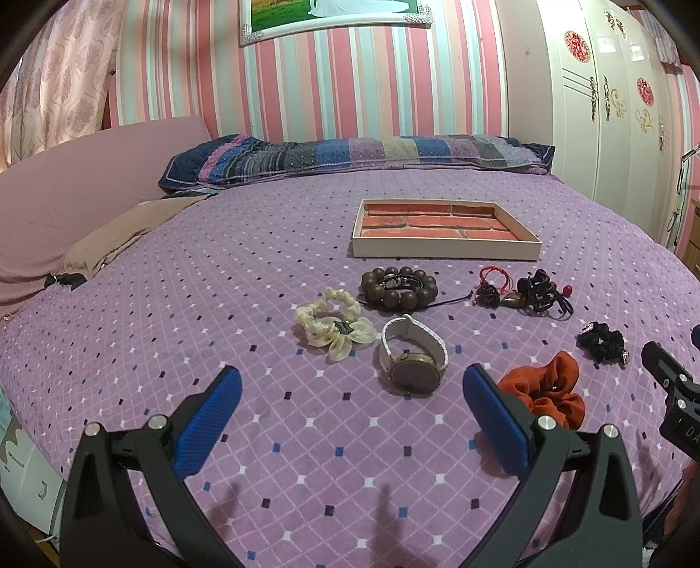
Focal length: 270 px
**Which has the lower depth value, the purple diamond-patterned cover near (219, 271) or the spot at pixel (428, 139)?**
The purple diamond-patterned cover near (219, 271) is the nearer one.

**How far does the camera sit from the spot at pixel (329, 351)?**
Maybe 254 mm.

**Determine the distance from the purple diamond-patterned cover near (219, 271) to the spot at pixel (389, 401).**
Best guess: 366 mm.

